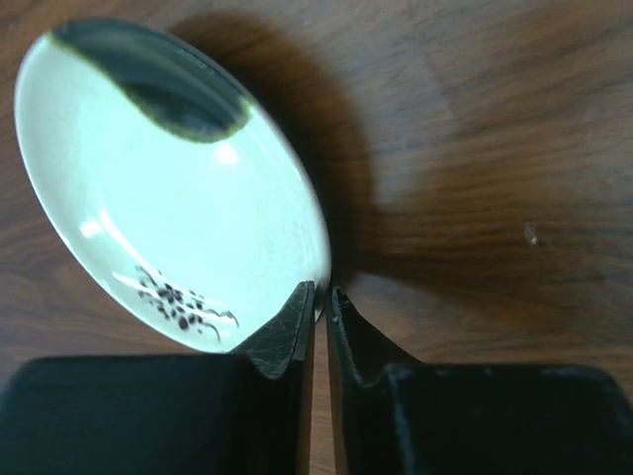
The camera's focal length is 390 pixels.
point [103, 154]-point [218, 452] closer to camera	point [218, 452]
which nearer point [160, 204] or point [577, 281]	point [577, 281]
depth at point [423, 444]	2.9 centimetres
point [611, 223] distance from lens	11.1 centimetres
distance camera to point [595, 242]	11.5 centimetres
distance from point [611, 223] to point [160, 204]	17.5 centimetres
